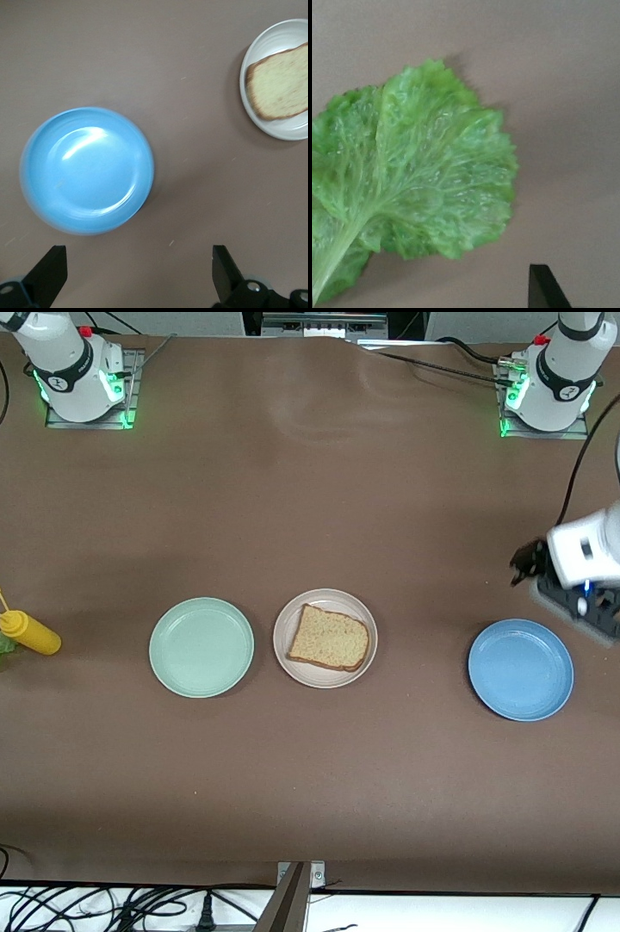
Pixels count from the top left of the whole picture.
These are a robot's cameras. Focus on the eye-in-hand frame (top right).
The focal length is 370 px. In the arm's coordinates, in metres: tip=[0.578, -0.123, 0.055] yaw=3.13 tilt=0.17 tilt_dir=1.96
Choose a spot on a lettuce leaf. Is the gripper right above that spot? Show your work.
Lettuce leaf: at (402, 179)
Going straight down, the gripper lands at: (422, 231)
Error right in the picture ≈ -0.009 m
Error up in the picture ≈ 0.030 m
Picture right, in the arm's axes = (cos(yaw), sin(yaw)) = (cos(3.13), sin(3.13)) = (-1.000, 0.012)
Picture up, in the arm's axes = (-sin(yaw), cos(yaw)) = (-0.012, -1.000)
Move = error right * picture right + error up * picture up = -0.009 * (-1.000, 0.012) + 0.030 * (-0.012, -1.000) = (0.009, -0.030) m
Target = tip + move = (0.578, -0.123) + (0.009, -0.030) = (0.587, -0.153) m
Length of the move = sqrt(0.009^2 + (-0.030)^2) = 0.031 m
Lined up (within 0.02 m)? 0.031 >= 0.02, so no
